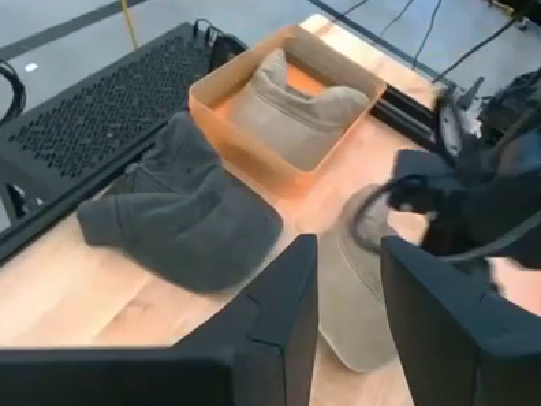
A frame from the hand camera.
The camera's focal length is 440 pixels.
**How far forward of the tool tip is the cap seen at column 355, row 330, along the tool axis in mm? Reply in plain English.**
Only counting the approach direction, the cap seen at column 355, row 330 is forward of the fingertip plane by 292 mm.

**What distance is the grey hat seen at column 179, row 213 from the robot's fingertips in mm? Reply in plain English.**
Straight-line range from the fingertips to the grey hat seen at column 179, row 213: 364 mm.

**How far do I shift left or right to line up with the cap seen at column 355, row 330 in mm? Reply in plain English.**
The lateral move that lines the hand up with the cap seen at column 355, row 330 is 46 mm to the right.

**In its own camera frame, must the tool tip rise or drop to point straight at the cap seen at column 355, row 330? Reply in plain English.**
To face the cap seen at column 355, row 330 head-on, the arm should shift in its camera frame down.

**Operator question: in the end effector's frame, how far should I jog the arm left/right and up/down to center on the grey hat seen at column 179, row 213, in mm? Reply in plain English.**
To line the gripper up with the grey hat seen at column 179, row 213 in its own frame, it should move 136 mm to the left and 138 mm down.

